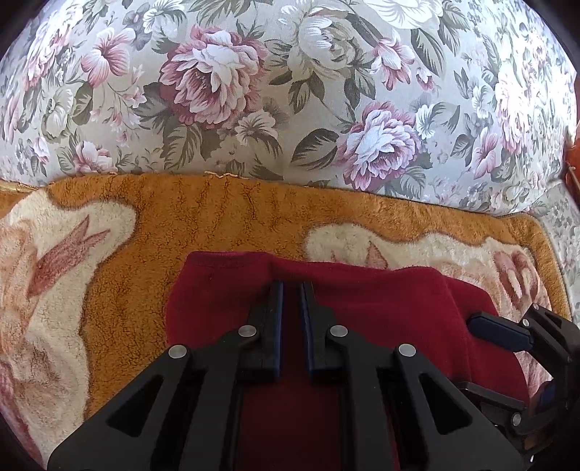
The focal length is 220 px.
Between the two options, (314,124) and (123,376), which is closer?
(123,376)

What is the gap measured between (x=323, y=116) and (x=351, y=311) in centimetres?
14.3

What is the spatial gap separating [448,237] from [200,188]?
0.243 m

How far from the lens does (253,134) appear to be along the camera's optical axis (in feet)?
0.532

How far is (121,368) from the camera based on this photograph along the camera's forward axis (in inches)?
3.16

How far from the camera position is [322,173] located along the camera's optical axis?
0.627 feet

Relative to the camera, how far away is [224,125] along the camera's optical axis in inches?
6.08

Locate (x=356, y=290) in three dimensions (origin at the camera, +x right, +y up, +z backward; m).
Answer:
(0.042, -0.032, -0.130)

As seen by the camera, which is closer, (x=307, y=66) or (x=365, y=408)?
(x=365, y=408)

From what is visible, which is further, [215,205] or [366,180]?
[366,180]

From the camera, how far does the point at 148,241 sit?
0.134 meters

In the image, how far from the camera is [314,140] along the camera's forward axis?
0.557ft

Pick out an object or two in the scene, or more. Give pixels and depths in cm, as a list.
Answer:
- dark red garment (363, 301): 12.4 cm

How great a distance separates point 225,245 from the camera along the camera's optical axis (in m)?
0.146

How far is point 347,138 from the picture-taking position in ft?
0.559

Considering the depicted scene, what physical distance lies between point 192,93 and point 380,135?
0.158 meters

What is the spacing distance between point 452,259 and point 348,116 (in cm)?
16.1

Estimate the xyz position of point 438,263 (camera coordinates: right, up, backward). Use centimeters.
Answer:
(13.2, -2.3, -16.3)
